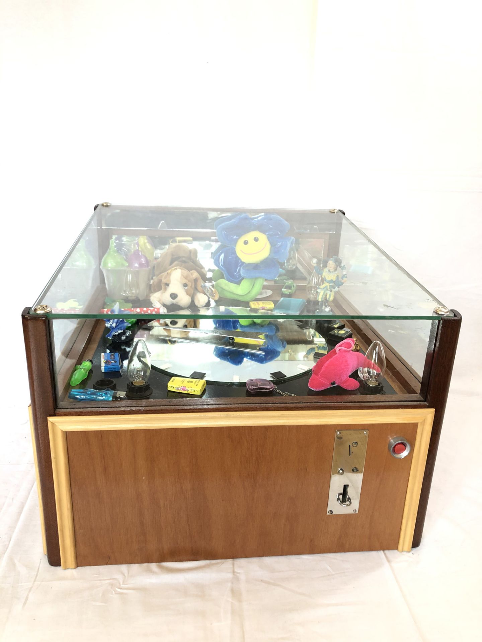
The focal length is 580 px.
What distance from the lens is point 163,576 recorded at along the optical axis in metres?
1.21

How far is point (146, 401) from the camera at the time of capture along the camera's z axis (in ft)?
3.78

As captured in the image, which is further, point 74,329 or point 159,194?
point 159,194

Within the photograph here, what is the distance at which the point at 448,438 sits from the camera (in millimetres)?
1830

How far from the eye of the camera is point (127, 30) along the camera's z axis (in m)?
1.76

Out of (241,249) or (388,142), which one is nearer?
(241,249)

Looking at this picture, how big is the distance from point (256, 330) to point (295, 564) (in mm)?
551

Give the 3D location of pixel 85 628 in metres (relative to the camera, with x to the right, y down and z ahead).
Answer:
(-0.29, 0.58, 1.10)

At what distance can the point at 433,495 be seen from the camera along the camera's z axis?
1536 millimetres

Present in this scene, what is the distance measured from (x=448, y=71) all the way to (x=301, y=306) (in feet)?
4.01

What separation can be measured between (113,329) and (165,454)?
0.45 m

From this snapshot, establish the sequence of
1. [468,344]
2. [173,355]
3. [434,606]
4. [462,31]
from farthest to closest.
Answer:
1. [468,344]
2. [462,31]
3. [173,355]
4. [434,606]

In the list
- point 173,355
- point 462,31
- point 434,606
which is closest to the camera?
point 434,606

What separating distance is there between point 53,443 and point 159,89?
1.20m

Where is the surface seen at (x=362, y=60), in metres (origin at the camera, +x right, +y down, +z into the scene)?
(0.39, -0.83, 1.86)

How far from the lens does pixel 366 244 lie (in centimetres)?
161

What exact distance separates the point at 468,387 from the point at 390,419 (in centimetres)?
114

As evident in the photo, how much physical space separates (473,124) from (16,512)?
1853 millimetres

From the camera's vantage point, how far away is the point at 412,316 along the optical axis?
110cm

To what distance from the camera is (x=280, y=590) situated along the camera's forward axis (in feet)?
3.92

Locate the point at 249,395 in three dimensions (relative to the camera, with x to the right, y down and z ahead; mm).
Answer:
(18, 155, 1209)

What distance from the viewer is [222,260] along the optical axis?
53.4 inches
